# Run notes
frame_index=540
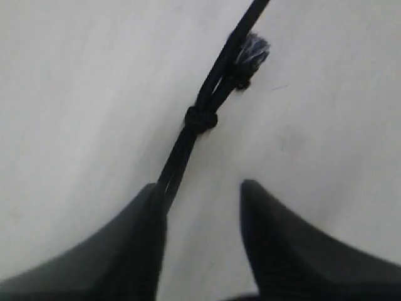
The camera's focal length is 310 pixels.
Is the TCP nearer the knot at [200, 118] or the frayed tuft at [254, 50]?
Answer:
knot
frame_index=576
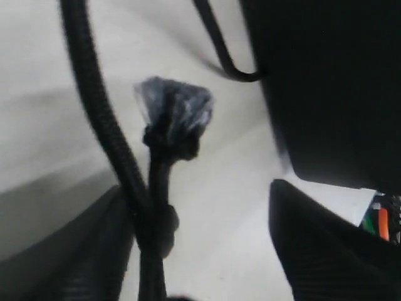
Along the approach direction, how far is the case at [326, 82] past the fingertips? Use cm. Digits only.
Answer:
12.7
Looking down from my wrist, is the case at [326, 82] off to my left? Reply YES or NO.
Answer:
NO
